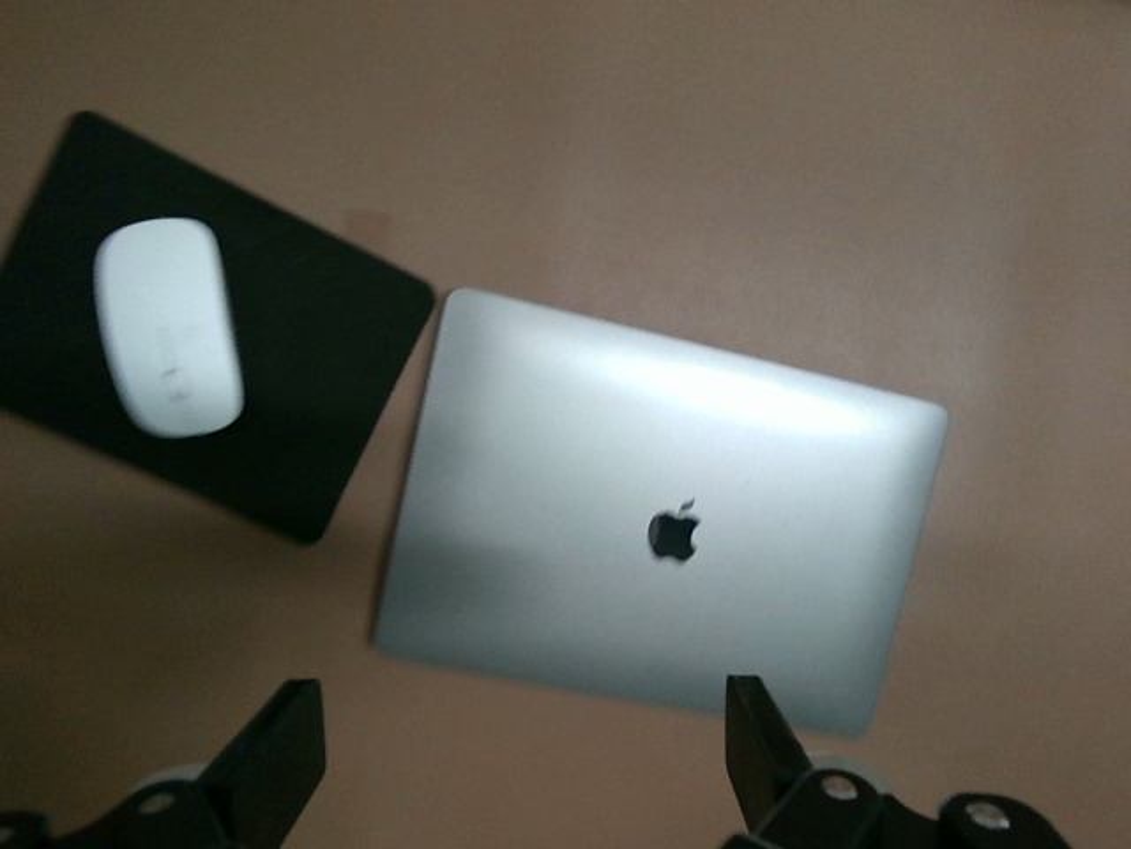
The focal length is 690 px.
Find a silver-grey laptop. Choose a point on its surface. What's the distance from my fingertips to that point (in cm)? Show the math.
Where the fingertips would meet: at (528, 691), depth ≈ 16.4 cm
Silver-grey laptop: at (649, 517), depth ≈ 39.5 cm
Ahead = object depth - fingertip depth = 39.5 - 16.4 = 23.1 cm
Right of the fingertips ≈ 5.5 cm
Down from the fingertips ≈ -1.3 cm
Distance = √(ahead² + right² + down²) = √(23.1² + 5.5² + (-1.3)²) = 23.8 cm
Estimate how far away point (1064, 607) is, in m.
0.436
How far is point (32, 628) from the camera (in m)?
0.368
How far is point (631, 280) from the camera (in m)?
0.388
